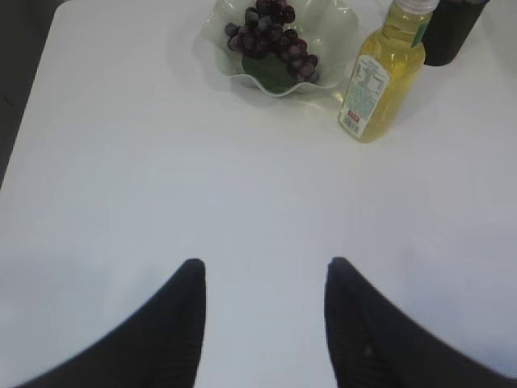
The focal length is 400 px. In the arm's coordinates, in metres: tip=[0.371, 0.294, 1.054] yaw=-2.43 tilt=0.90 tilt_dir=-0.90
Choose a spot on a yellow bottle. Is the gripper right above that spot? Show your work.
Yellow bottle: pixel (392, 54)
Where the gripper would land: (243, 373)
Gap right in the image: about 0.137 m
Gap up in the image: about 0.279 m
Image right, in the arm's axes = (cos(yaw), sin(yaw)) = (cos(-2.43), sin(-2.43)) = (-0.757, -0.653)
Image up, in the arm's axes = (-sin(yaw), cos(yaw)) = (0.653, -0.757)
Move = gap right * image right + gap up * image up = 0.137 * (-0.757, -0.653) + 0.279 * (0.653, -0.757) = (0.078, -0.301) m
Target = tip + move = (0.371, 0.294) + (0.078, -0.301) = (0.449, -0.007) m
Length of the move = sqrt(0.078^2 + (-0.301)^2) = 0.311 m
Lined up (within 0.02 m)? 0.311 >= 0.02, so no
